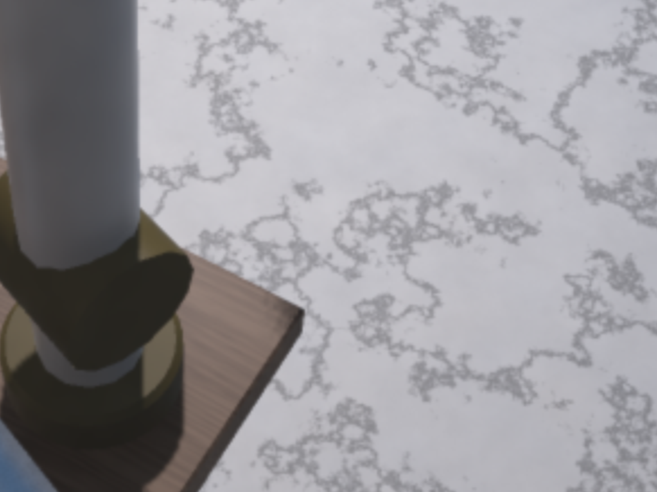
Which one is more in the foreground, pixel x=353, y=447 or pixel x=80, y=432?
pixel x=80, y=432
What's the camera depth reading for pixel x=558, y=102? Use feet.
6.0 ft
So how far away from us is pixel x=195, y=37 in this picture? Use feet.
6.0 ft
